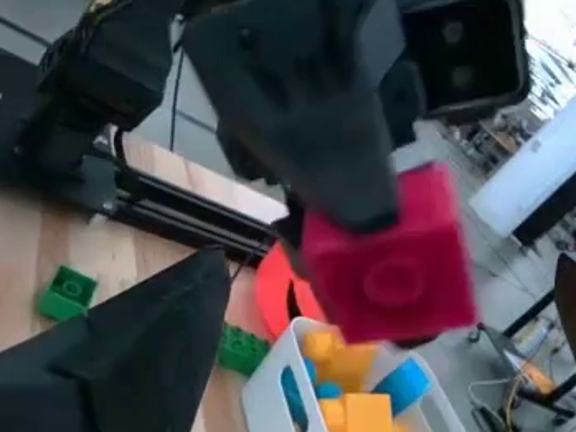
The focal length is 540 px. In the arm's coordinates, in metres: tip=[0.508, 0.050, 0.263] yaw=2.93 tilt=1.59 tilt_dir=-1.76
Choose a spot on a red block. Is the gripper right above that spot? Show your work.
Red block: pixel (388, 276)
Going straight down, the gripper lands at: (395, 271)
Offset right in the image ≈ 0.001 m
Offset up in the image ≈ 0.002 m
Image right, in the arm's axes = (cos(yaw), sin(yaw)) = (cos(2.93), sin(2.93)) = (-0.978, 0.210)
Image up, in the arm's axes = (-sin(yaw), cos(yaw)) = (-0.210, -0.978)
Move = offset right × image right + offset up × image up = 0.001 × (-0.978, 0.210) + 0.002 × (-0.210, -0.978) = (-0.001, -0.002) m
New position = tip + move = (0.508, 0.050) + (-0.001, -0.002) = (0.507, 0.048) m
Distance to move = √((-0.001)² + (-0.002)²) = 0.002 m
Lined up (within 0.02 m)? 0.002 < 0.02, so yes
